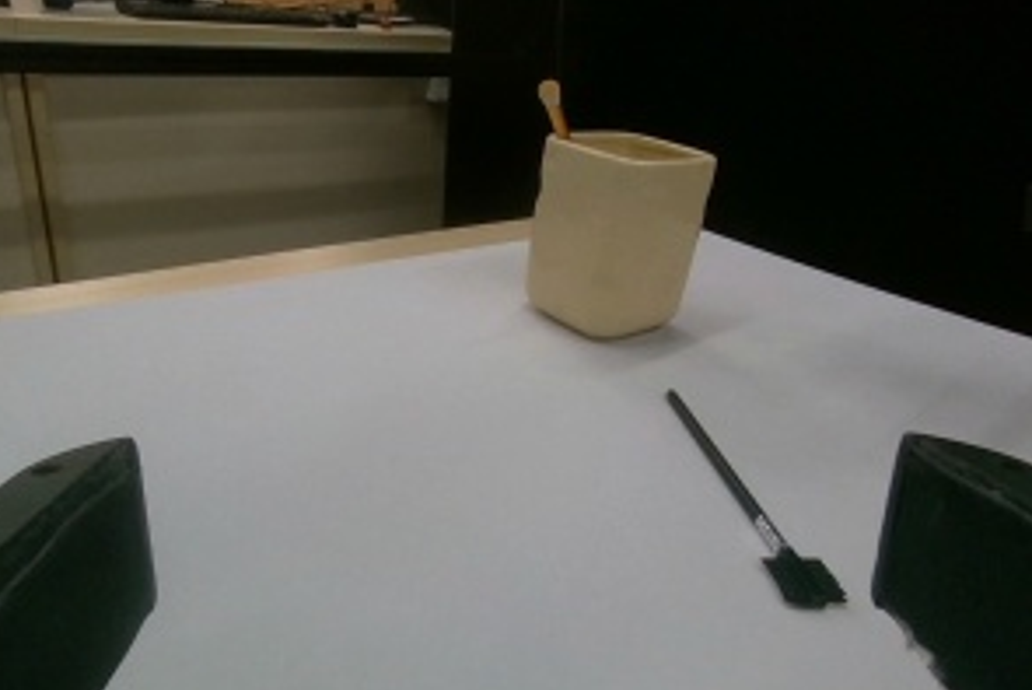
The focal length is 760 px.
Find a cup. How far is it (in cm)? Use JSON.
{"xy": [624, 180], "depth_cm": 41.9}
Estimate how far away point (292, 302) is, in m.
0.480
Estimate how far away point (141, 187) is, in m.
1.511
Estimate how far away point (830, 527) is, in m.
0.323
